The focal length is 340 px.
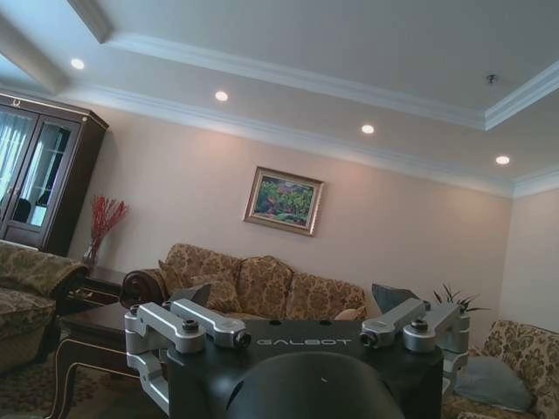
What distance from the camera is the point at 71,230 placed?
362.8 centimetres

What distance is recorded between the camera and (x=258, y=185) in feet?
12.502

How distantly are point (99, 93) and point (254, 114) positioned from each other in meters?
1.848

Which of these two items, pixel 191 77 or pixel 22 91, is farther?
pixel 22 91

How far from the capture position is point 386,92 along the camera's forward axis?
292.6 cm

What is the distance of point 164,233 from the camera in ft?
12.180

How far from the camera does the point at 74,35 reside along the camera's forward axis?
115.56 inches

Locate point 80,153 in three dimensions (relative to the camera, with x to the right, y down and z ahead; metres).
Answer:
(-1.993, -0.606, 3.482)

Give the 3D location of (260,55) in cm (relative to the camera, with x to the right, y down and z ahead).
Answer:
(-11.9, -130.1, 282.0)

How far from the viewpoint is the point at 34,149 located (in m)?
3.405

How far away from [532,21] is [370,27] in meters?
0.887

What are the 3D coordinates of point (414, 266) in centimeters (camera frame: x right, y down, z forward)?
(152.5, 59.8, 372.9)

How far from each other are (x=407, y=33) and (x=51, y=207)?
3.440 meters

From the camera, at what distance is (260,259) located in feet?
11.595

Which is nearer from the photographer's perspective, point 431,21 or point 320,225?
point 431,21

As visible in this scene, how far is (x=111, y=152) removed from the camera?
3.830m

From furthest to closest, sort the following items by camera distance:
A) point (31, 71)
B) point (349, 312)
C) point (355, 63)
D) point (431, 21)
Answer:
point (31, 71)
point (349, 312)
point (355, 63)
point (431, 21)

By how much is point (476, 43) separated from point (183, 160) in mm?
2902

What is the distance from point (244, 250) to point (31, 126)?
2503 millimetres

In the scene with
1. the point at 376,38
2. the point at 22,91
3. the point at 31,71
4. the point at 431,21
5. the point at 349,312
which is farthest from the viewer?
the point at 22,91

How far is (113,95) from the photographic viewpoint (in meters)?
3.925

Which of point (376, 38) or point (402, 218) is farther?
point (402, 218)

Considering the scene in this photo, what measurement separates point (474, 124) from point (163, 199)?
3131 millimetres
